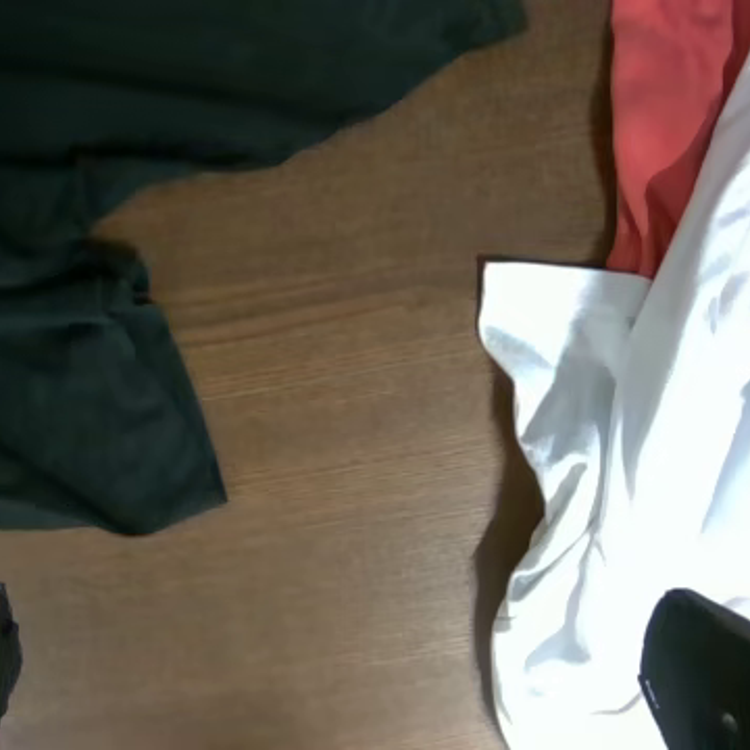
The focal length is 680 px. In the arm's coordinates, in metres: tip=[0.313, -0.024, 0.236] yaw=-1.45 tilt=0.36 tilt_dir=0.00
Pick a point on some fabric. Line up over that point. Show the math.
Fabric: pixel (680, 40)
Where the gripper would land: (310, 408)
Offset right in the picture ≈ 0.178 m
Offset up in the picture ≈ 0.181 m
Picture right, in the arm's axes = (cos(yaw), sin(yaw)) = (cos(-1.45), sin(-1.45)) = (0.121, -0.993)
Picture up, in the arm's axes = (-sin(yaw), cos(yaw)) = (0.993, 0.121)
Move = offset right * picture right + offset up * picture up = 0.178 * (0.121, -0.993) + 0.181 * (0.993, 0.121) = (0.201, -0.155) m
Target = tip + move = (0.313, -0.024) + (0.201, -0.155) = (0.514, -0.179) m
Length of the move = sqrt(0.201^2 + (-0.155)^2) = 0.254 m
Lined up already (within 0.02 m)? 0.254 >= 0.02, so no
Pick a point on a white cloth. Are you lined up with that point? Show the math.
White cloth: pixel (726, 386)
Where the gripper would land: (310, 408)
Offset right in the picture ≈ 0.204 m
Offset up in the picture ≈ 0.014 m
Picture right, in the arm's axes = (cos(yaw), sin(yaw)) = (cos(-1.45), sin(-1.45)) = (0.121, -0.993)
Picture up, in the arm's axes = (-sin(yaw), cos(yaw)) = (0.993, 0.121)
Move = offset right * picture right + offset up * picture up = 0.204 * (0.121, -0.993) + 0.014 * (0.993, 0.121) = (0.039, -0.201) m
Target = tip + move = (0.313, -0.024) + (0.039, -0.201) = (0.352, -0.225) m
Length of the move = sqrt(0.039^2 + (-0.201)^2) = 0.205 m
Lined up (within 0.02 m)? 0.205 >= 0.02, so no
